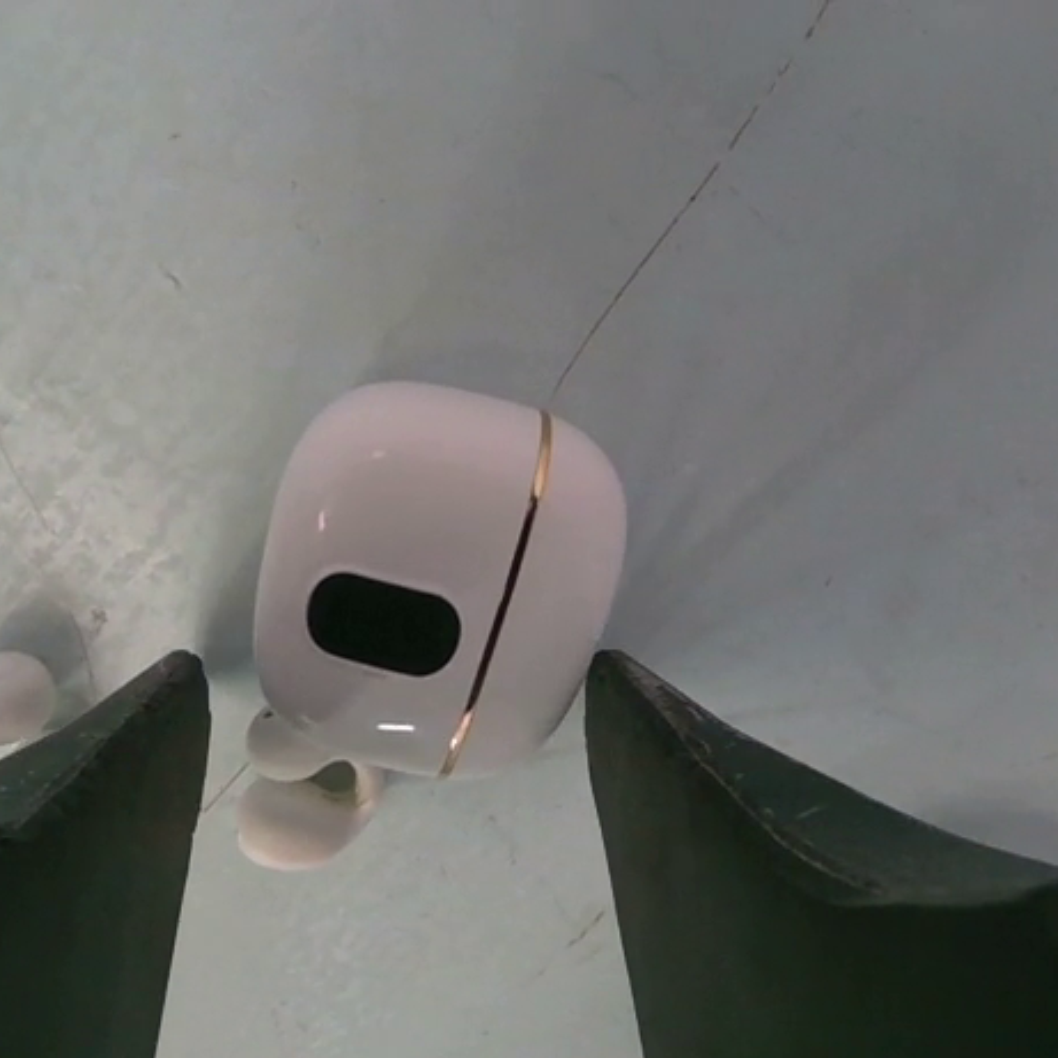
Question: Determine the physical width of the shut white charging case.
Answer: approximately 4.4 cm

